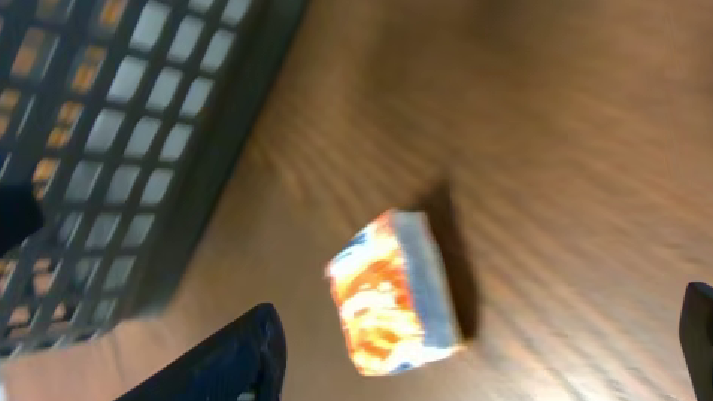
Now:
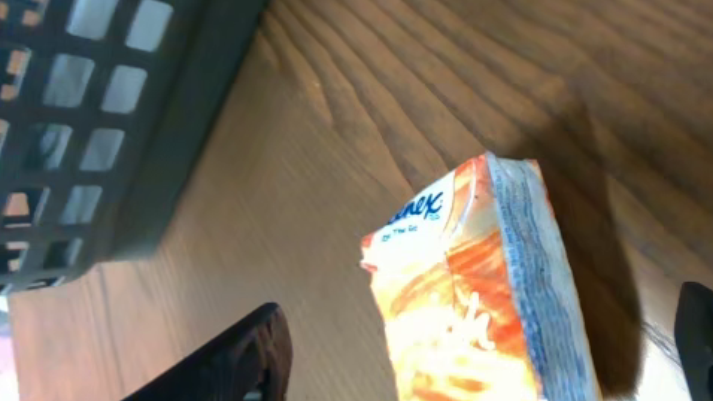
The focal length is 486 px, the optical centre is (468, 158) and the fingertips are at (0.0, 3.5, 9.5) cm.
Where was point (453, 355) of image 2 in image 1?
[377, 316]
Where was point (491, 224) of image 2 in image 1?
[393, 245]
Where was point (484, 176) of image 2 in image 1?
[389, 221]
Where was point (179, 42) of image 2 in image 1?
[193, 152]
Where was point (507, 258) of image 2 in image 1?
[403, 262]
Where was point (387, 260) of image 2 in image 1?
[339, 272]
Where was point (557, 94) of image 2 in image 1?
[435, 175]
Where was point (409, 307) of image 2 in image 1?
[352, 294]
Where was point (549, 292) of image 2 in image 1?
[427, 279]
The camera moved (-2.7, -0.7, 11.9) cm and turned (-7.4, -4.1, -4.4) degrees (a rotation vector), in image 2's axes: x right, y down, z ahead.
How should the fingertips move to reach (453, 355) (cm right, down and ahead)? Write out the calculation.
Match in image 1: (377, 316)
Lens distortion: small
With the camera's turn undone = (377, 316) rotated by (7.4, 4.1, 4.4) degrees = (406, 242)
Shift in y = 242 - 355 = -113 px
Pixels from centre = 242 - 158 = 84 px
Depth = (focal length × move down - pixels from centre × move ahead) / shift = (486 × (-0.7) - 84 × 11.9) / (-113) = (-340.2 - 999.6) / (-113) = -1339.8 / (-113) = 11.9 cm
Right of the camera = (x - centre x) × depth / focal length = (453 - 468) × 11.9 / 486 = -0.4 cm
Down from the camera = (y - centre y) × depth / focal length = (355 - 158) × 11.9 / 486 = 4.8 cm
From the fingertips = (right, down, depth) - fingertips = (-0.4, 4.8, 11.9) - (0.0, 3.5, 9.5) = (-0.4, 1.3, 2.4) cm
Would closing now pinch that exact spot? no
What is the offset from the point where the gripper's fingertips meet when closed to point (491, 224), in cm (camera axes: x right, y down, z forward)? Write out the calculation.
Match in image 1: (393, 245)
Lens distortion: small
With the camera's turn undone = (393, 245) rotated by (7.4, 4.1, 4.4) degrees = (425, 176)
Shift in x = 425 - 491 = -66 px
Pixels from centre = 425 - 468 = -43 px
Depth = (focal length × move right - pixels from centre × move ahead) / shift = (486 × (-2.7) - (-43) × 11.9) / (-66) = (-1312.2 - (-511.7)) / (-66) = -800.5 / (-66) = 12.1 cm
Right of the camera = (x - centre x) × depth / focal length = (491 - 468) × 12.1 / 486 = 0.6 cm
Down from the camera = (y - centre y) × depth / focal length = (224 - 158) × 12.1 / 486 = 1.6 cm
From the fingertips = (right, down, depth) - fingertips = (0.6, 1.6, 12.1) - (0.0, 3.5, 9.5) = (0.6, -1.9, 2.6) cm
Would closing now pinch that exact spot? no
